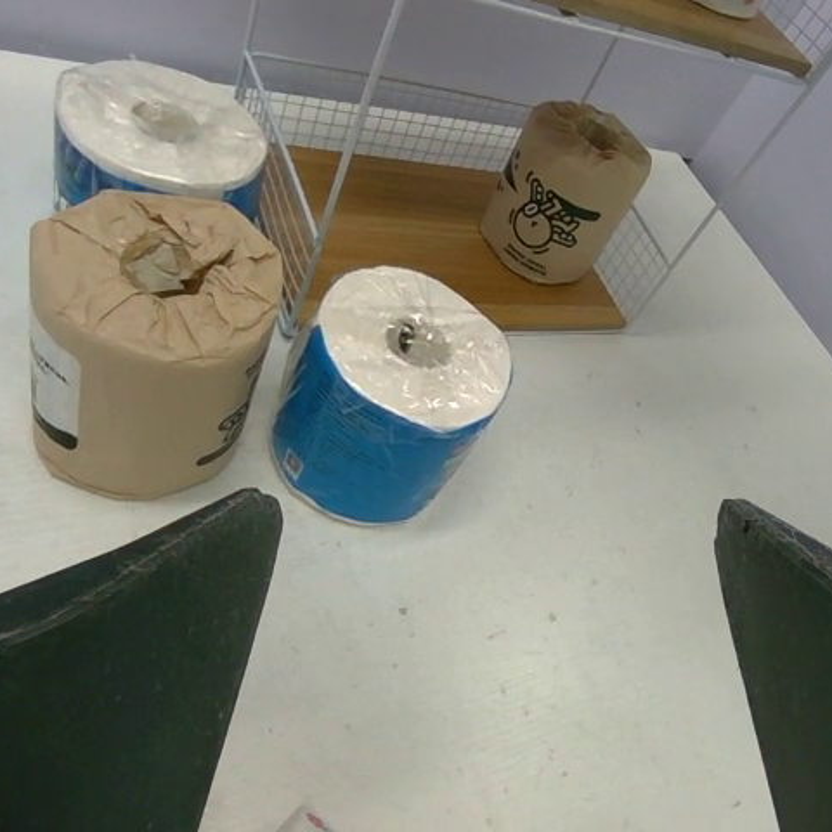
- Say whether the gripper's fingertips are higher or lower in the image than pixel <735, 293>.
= lower
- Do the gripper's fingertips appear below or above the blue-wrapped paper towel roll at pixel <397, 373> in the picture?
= below
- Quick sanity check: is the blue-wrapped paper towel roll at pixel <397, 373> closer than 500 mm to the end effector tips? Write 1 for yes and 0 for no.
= 1
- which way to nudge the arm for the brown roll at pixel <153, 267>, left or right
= left
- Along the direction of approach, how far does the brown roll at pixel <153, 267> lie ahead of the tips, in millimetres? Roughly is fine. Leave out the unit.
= 189
